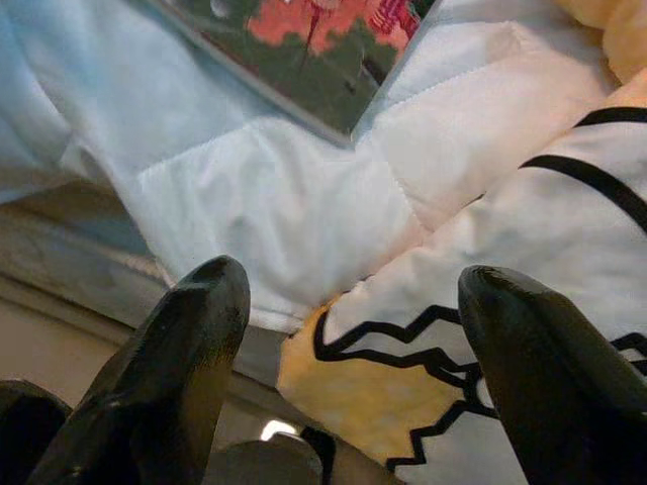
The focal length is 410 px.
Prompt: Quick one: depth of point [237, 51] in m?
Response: Roughly 0.18 m from the viewpoint.

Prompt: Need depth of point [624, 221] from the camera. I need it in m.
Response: The camera is 0.13 m from point [624, 221].

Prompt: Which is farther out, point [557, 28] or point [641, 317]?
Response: That's point [557, 28].

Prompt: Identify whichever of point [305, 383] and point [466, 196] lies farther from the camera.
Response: That would be point [305, 383].

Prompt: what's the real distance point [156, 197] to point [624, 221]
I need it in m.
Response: I get 0.18 m.

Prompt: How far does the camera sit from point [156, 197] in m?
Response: 0.19 m from the camera.

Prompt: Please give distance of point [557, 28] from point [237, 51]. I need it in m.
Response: They're about 0.15 m apart.

